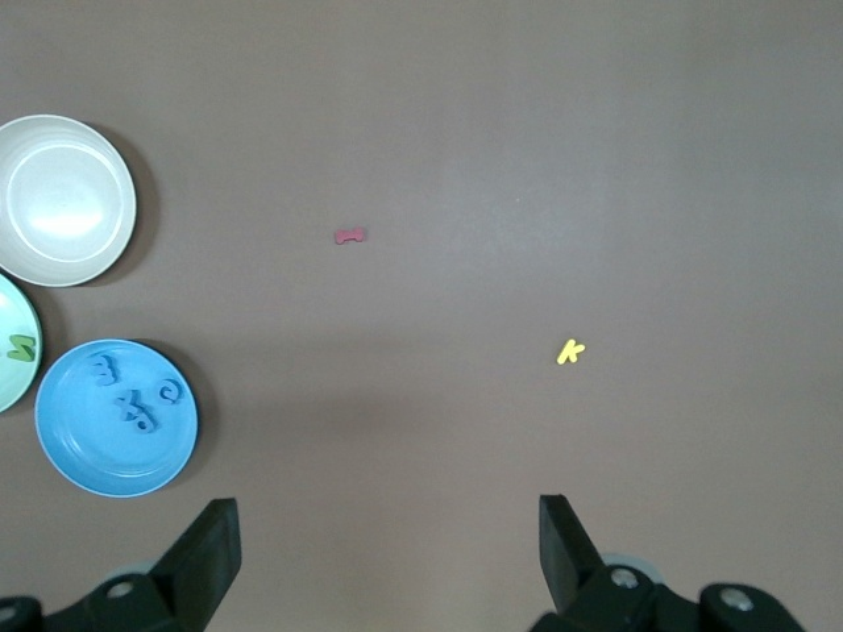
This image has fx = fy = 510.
(1) What depth does the camera see the blue plate at pixel (115, 407) at? No need to be exact.
Solution: 64 centimeters
(2) Edge to edge, how wide is the blue plate at pixel (115, 407)? No need to be exact.
Solution: 19 centimeters
